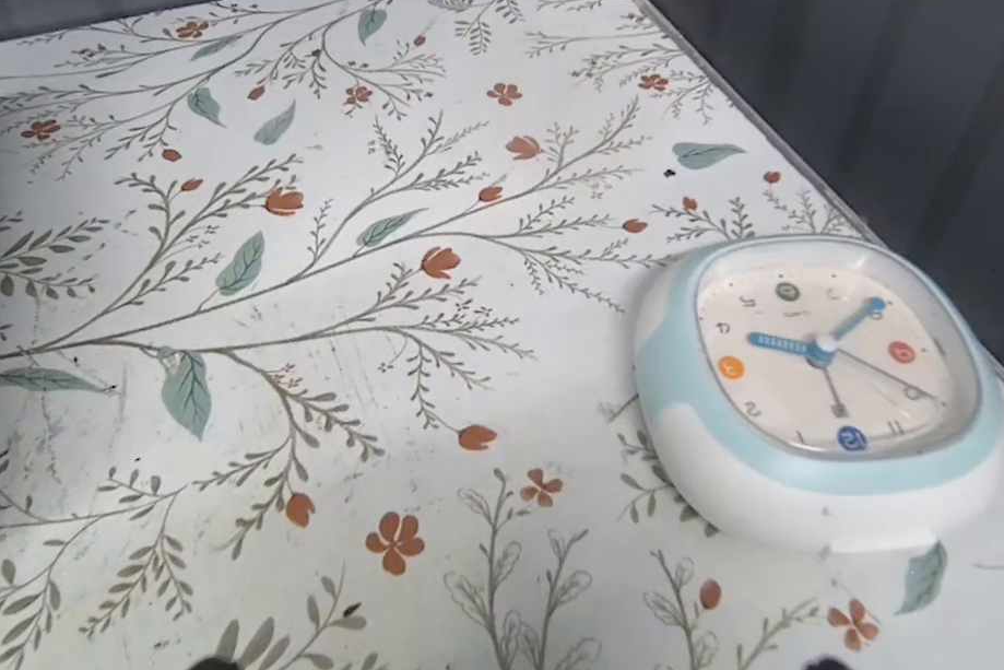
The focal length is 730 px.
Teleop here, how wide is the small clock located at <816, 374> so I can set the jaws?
About 9.9 cm.
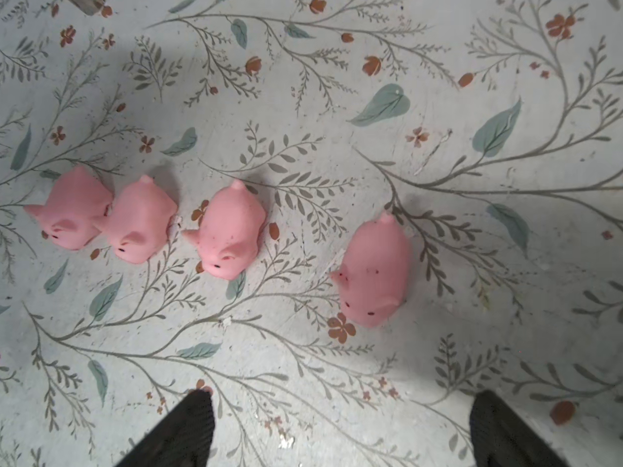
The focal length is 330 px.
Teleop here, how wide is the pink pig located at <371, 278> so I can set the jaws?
About 3.1 cm.
